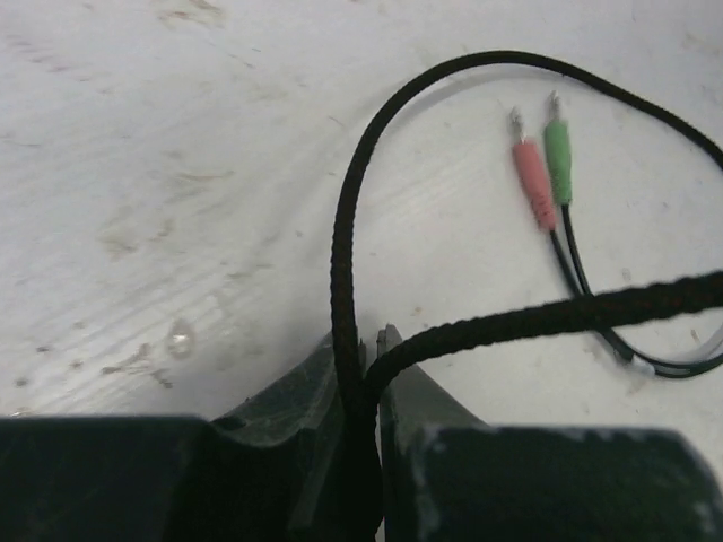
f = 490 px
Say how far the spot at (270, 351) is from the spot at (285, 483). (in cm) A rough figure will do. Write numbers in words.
Ten centimetres
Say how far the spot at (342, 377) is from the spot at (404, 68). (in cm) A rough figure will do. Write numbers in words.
Thirteen centimetres
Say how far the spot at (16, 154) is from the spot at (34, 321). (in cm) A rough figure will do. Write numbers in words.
Five centimetres
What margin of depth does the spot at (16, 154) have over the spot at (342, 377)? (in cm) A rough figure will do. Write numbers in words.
Three centimetres
